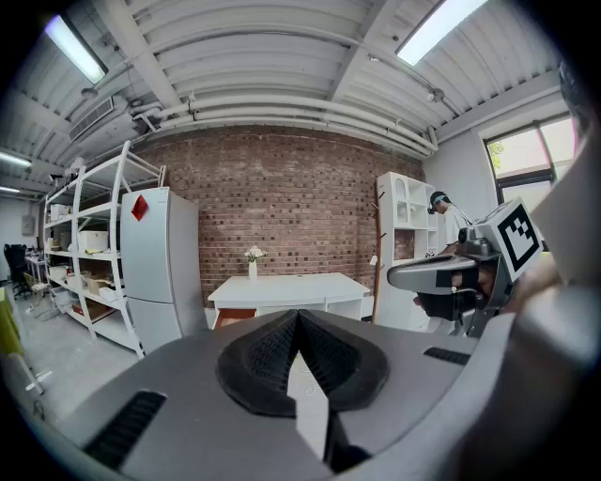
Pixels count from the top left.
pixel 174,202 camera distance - 0.87 m
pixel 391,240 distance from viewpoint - 1.45 m
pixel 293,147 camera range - 1.55 m
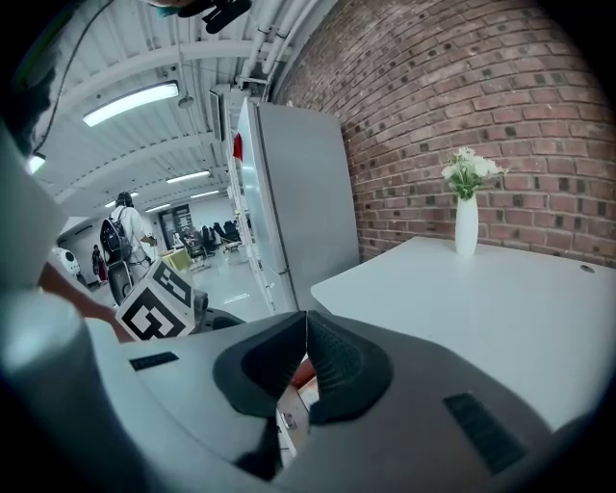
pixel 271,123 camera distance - 0.56 m
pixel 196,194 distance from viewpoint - 4.01 m
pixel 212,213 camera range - 4.38 m
